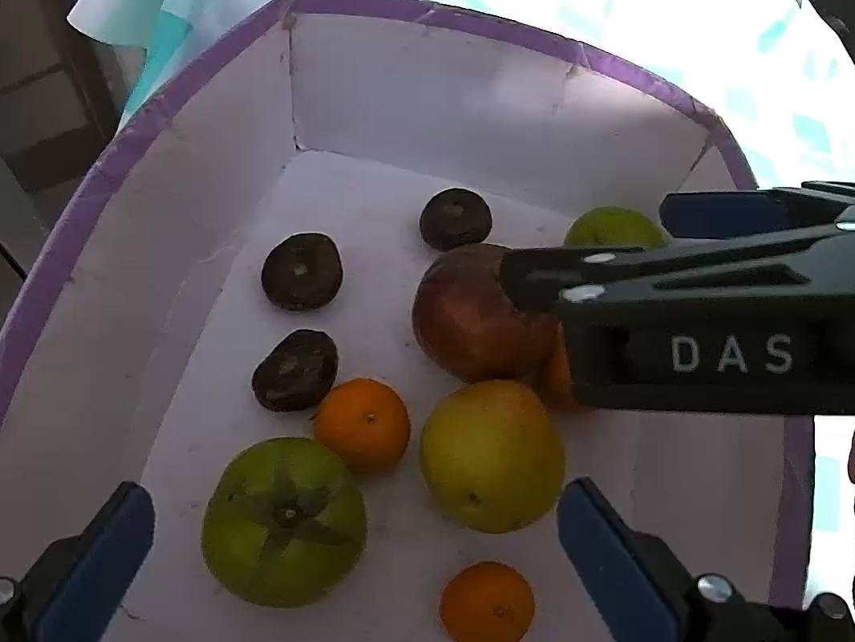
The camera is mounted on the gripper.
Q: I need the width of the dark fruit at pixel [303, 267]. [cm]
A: 4.1 cm
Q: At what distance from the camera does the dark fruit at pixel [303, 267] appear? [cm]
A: 24.1 cm
